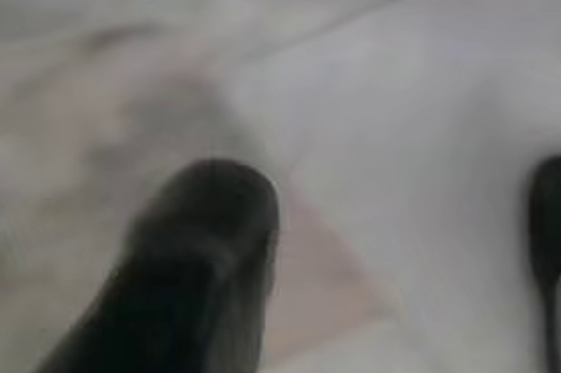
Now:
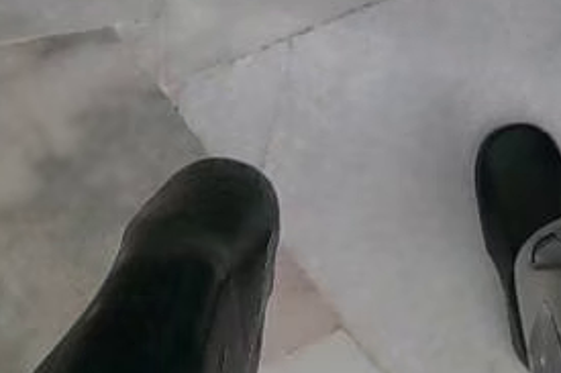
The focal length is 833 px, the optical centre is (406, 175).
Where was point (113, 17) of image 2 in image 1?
[158, 9]
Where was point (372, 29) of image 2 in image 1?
[412, 17]
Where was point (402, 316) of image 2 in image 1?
[445, 302]
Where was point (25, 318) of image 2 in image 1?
[77, 306]
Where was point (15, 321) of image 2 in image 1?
[68, 308]
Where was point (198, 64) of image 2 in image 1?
[242, 54]
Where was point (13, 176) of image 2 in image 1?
[64, 167]
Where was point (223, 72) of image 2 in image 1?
[266, 62]
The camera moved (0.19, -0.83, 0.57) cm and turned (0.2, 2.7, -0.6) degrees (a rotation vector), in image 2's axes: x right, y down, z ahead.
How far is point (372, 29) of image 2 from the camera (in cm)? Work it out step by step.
In image 1: (412, 17)
Lens distortion: small
Without the rotation = (412, 17) rotated by (-0.2, -2.7, 0.6) degrees = (374, 20)
Parallax in y = 20 - 29 = -9 px, too small to triangulate
Depth by eye: about 61.9 cm
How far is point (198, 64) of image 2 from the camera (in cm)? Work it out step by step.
In image 1: (242, 54)
Lens distortion: small
Without the rotation = (242, 54) rotated by (-0.2, -2.7, 0.6) degrees = (202, 54)
Parallax in y = 54 - 64 = -10 px
Pixels from centre = 54 - 175 = -121 px
Depth = (focal length * move down - pixels from centre * move ahead) / parallax = (833 * (-0.83) - (-121) * 0.57) / (-10) = (-691.39 - (-68.97)) / (-10) = -622.42 / (-10) = 62.2 cm
